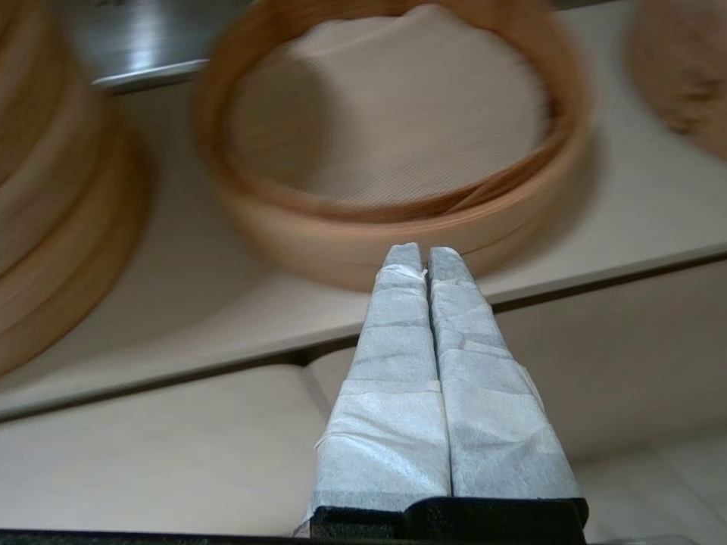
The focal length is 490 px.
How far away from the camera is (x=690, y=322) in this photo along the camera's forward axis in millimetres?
422

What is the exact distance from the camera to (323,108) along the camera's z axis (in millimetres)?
381

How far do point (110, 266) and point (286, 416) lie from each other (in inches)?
6.67

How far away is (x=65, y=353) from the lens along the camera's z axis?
1.050ft

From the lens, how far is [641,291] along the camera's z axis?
14.27 inches

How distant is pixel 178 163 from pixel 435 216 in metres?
0.237

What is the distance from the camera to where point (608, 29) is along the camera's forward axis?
45.6cm

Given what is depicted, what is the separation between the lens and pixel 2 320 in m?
0.286

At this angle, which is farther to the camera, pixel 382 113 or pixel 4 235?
pixel 382 113

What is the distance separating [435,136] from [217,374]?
222 mm

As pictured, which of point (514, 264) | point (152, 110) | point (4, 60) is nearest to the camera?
point (4, 60)

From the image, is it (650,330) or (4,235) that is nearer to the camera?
(4,235)

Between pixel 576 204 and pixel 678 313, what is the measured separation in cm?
15.1

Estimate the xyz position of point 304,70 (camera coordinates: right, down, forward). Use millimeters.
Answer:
(-49, -169, 412)

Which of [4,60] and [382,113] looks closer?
[4,60]

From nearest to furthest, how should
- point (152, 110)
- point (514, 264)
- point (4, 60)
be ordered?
point (4, 60), point (514, 264), point (152, 110)

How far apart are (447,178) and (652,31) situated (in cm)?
20.9

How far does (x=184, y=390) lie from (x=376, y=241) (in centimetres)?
16.4

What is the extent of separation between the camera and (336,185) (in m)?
0.333

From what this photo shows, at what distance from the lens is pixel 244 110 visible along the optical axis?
1.282 ft

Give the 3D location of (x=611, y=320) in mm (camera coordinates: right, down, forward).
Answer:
(202, 39, 390)

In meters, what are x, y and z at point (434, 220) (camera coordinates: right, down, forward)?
(0.041, -0.030, 0.282)

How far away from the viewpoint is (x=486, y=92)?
366mm
